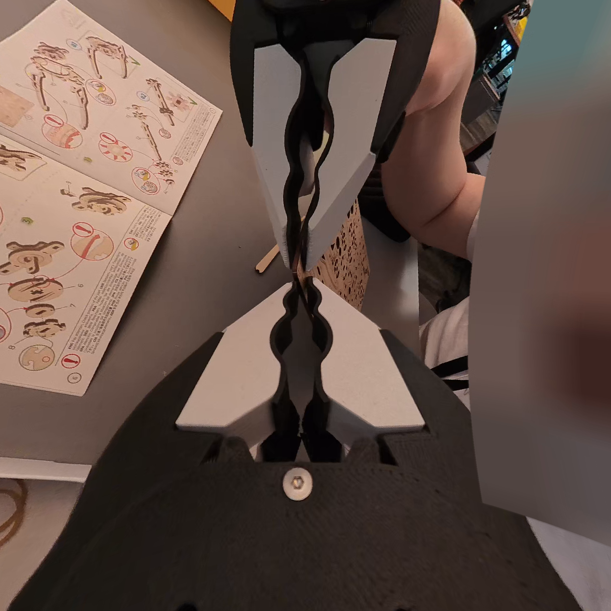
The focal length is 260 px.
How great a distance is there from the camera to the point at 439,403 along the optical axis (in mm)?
69

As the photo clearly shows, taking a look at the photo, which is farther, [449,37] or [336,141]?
[449,37]

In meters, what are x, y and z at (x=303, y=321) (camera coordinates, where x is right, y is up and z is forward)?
(-0.002, -0.017, 0.269)

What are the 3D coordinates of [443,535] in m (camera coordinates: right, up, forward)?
(0.023, -0.039, 0.044)

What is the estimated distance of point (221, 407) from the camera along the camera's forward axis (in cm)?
6.9

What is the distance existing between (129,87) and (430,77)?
0.837 ft

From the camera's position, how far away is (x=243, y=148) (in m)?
0.288

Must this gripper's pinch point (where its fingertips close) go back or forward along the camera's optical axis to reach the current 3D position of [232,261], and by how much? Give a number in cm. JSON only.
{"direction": "forward", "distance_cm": 9.0}

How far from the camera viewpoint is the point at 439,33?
135 mm

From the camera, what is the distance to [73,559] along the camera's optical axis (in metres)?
0.044

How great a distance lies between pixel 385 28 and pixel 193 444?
0.163 meters

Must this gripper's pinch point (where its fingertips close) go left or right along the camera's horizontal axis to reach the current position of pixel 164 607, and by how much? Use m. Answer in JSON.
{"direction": "left", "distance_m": 0.020}

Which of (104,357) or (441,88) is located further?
(104,357)

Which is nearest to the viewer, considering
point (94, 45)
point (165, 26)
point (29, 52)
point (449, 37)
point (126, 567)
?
point (126, 567)

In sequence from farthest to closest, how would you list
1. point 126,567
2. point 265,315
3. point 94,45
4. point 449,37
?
point 94,45, point 449,37, point 265,315, point 126,567

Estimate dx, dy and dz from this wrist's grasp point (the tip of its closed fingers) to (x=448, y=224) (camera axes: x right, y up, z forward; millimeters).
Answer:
(199, 97, 202)

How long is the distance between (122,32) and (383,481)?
0.398 meters

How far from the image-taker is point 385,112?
0.360 feet

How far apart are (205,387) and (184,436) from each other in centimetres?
1.5

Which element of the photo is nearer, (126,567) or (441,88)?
(126,567)

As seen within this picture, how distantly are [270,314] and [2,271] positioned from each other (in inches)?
6.58

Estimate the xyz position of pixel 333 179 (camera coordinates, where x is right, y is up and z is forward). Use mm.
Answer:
(13, 60, 121)

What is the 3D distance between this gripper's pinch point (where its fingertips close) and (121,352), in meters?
0.137

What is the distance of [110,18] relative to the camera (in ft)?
0.786

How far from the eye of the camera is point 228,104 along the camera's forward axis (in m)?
0.293

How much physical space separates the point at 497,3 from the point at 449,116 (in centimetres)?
186.2

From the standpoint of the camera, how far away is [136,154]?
218mm
